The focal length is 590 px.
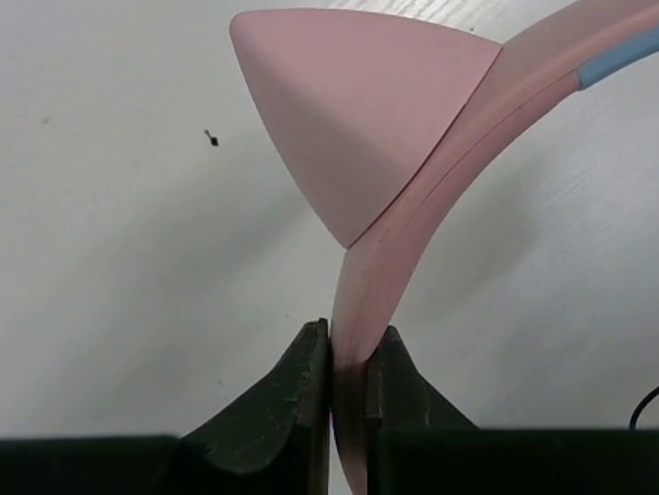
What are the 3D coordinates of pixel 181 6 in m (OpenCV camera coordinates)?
(-0.069, -0.112, 0.285)

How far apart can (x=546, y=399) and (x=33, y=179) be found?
298 mm

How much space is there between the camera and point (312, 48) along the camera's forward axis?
108 mm

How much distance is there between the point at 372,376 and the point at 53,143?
243mm

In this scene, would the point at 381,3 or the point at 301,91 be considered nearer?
the point at 301,91

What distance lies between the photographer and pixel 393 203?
4.25 inches

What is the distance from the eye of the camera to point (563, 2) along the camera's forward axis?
0.963 feet

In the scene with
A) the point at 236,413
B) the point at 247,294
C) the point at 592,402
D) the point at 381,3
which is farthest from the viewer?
the point at 592,402

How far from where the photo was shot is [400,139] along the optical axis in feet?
0.340

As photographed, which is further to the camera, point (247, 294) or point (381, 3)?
point (247, 294)

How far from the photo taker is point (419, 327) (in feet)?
1.053

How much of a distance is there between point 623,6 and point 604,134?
23.5 centimetres

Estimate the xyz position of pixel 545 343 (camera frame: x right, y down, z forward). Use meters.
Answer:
(0.124, 0.055, 0.328)

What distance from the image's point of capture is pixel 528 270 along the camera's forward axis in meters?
0.319

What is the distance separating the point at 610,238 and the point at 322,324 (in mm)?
233

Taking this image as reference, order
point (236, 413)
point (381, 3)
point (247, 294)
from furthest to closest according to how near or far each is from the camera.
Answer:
point (247, 294)
point (381, 3)
point (236, 413)

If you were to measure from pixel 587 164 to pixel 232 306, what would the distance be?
0.671 feet

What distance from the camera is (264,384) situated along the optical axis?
10.6cm

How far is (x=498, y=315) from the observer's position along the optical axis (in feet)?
1.059

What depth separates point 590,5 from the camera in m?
0.101

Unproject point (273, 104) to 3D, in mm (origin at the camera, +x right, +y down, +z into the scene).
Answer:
(-11, -27, 115)

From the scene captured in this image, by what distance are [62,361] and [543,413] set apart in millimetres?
267
